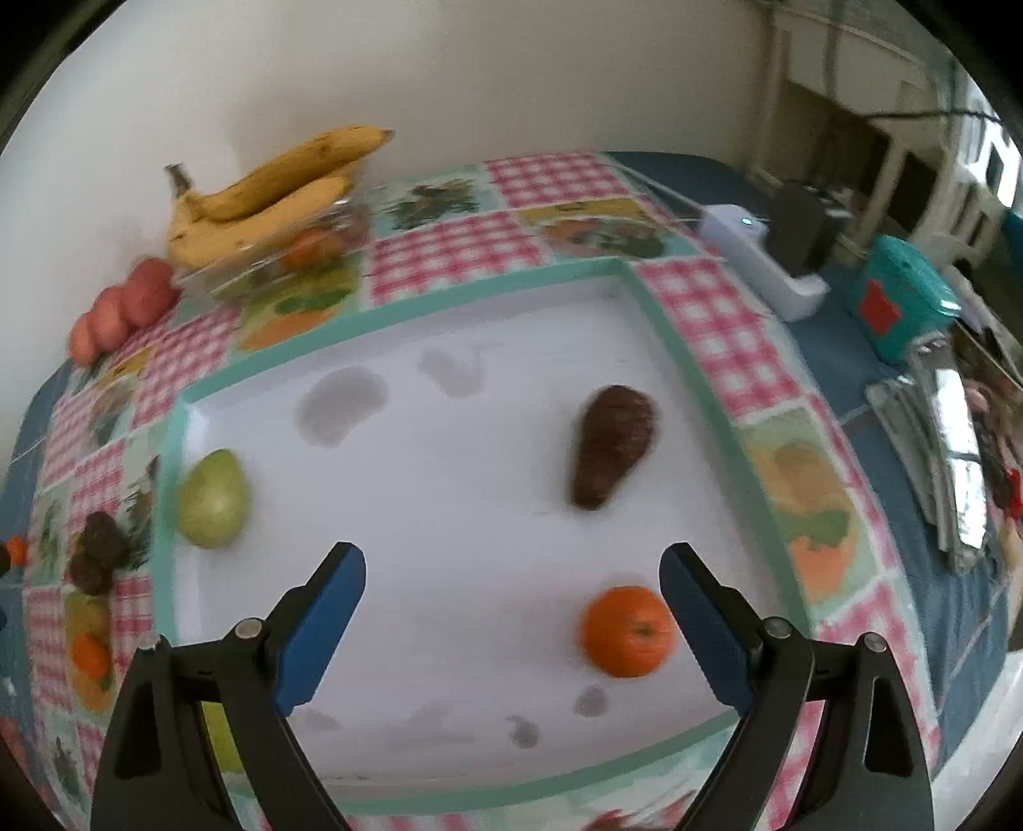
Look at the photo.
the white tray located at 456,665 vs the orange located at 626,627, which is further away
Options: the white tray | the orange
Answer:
the white tray
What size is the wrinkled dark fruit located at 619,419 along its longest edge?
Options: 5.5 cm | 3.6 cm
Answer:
5.5 cm
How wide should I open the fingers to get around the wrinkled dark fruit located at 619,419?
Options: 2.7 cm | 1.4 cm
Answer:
2.7 cm
